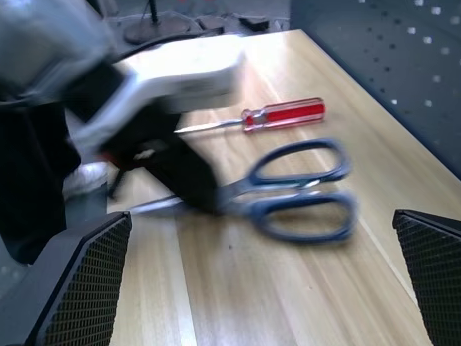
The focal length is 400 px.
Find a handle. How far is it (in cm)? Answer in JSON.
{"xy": [265, 207], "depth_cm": 30.6}
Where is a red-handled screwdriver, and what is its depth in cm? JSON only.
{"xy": [307, 111], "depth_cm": 39.9}
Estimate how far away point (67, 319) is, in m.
0.07
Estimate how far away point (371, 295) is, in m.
0.25
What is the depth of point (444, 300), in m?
0.08
